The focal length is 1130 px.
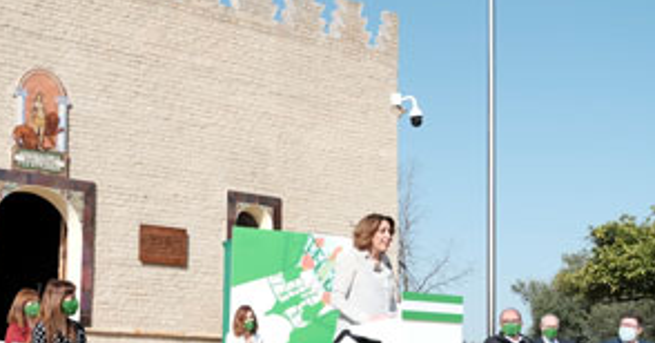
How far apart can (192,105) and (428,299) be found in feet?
28.7

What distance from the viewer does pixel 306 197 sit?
1694 centimetres

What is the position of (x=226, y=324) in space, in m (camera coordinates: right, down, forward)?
(-1.30, 1.95, 14.48)

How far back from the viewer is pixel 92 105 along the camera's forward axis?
14.6 metres

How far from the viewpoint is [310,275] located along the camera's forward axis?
15.4 m

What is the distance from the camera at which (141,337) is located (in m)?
14.7

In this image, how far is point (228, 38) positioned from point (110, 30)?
6.64ft

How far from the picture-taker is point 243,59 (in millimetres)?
16456

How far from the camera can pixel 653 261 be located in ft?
91.0

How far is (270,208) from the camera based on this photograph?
1645 cm

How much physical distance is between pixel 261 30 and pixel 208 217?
9.87 feet

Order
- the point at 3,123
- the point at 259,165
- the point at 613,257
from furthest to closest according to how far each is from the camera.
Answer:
the point at 613,257
the point at 259,165
the point at 3,123

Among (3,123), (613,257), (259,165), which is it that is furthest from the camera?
(613,257)

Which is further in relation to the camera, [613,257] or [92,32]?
[613,257]

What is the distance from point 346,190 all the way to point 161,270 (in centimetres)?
361

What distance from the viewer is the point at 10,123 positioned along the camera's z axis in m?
13.7

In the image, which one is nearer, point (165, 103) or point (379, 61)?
point (165, 103)

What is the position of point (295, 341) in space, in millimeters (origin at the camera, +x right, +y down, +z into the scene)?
(-429, 2232, 14932)

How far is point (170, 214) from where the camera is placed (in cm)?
1522

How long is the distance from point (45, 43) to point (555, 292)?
1341 inches

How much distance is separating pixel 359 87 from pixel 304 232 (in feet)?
9.43

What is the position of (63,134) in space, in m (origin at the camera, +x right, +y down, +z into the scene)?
(-3.35, -0.47, 14.17)
